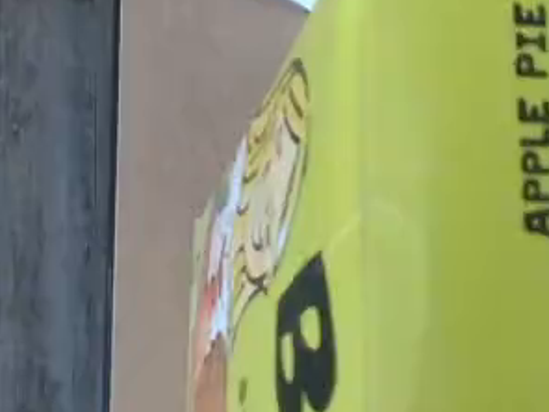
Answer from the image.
Query: Answer this for the image: the box seen at x=501, y=296 closer to the camera than the spot at x=201, y=173?
Result: yes
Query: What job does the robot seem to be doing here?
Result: It may be handling or approaching a printed yellow-green package, but the exact task isn't clear from this photo.
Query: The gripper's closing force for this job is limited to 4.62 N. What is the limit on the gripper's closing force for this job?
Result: 4.62 N
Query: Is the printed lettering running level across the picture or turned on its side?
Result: The lettering is turned on its side, running up the picture.
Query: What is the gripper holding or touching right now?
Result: No gripper fingers are visible, so it can't be told whether anything is being held or touched.
Query: The spot at x=540, y=71 vs the spot at x=101, y=115: is the first one farther from the camera?
Result: no
